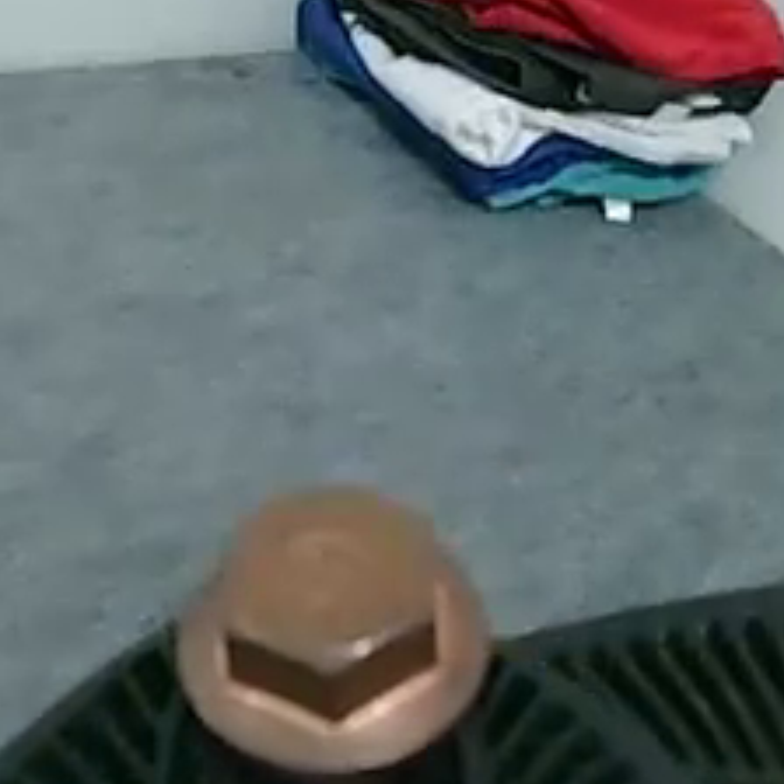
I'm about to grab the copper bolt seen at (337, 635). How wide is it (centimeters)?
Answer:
Maybe 2.1 centimeters.
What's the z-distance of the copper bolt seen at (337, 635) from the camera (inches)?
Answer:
It's roughly 4.5 inches from the lens.
